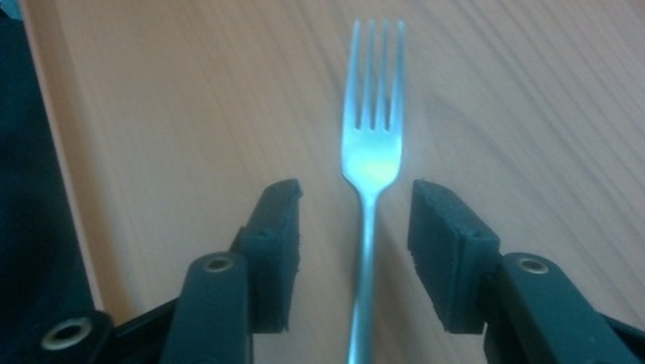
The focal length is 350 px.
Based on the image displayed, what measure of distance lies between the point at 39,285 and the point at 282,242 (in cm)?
15.8

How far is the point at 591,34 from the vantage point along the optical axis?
146 mm

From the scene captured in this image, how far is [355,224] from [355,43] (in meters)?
0.08

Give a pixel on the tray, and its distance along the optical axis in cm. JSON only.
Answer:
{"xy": [185, 88], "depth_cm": 15.6}

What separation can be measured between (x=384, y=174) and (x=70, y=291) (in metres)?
0.15

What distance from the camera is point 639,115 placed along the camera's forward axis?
13.6 cm

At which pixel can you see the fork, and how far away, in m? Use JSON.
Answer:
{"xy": [371, 142], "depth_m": 0.139}

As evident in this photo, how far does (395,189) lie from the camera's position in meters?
0.14

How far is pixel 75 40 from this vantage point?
0.17 meters

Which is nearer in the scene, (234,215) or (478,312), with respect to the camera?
(478,312)

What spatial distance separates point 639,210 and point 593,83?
0.176 feet

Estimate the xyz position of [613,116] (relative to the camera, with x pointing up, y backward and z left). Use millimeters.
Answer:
(26, -137, -117)

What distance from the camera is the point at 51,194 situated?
17.5 centimetres

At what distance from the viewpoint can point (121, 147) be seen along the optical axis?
0.15 metres

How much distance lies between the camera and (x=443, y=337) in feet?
0.40

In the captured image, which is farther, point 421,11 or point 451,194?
point 421,11

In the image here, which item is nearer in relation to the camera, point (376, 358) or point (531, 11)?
point (376, 358)

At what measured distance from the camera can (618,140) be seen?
0.13 metres

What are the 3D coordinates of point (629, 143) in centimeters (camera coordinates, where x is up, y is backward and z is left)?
(1.5, -13.3, -12.0)
